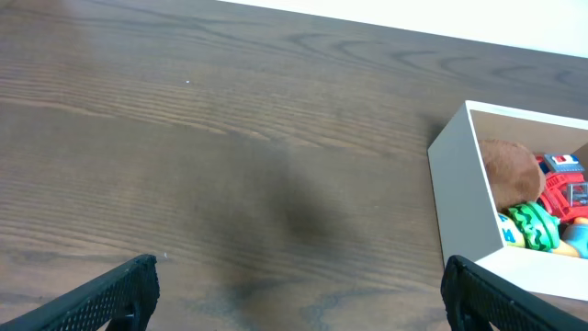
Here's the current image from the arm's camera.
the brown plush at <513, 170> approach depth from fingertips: 22 centimetres.
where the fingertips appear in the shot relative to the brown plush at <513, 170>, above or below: Below.
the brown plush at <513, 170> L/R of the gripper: Right.
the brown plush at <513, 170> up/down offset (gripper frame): 8 centimetres down.
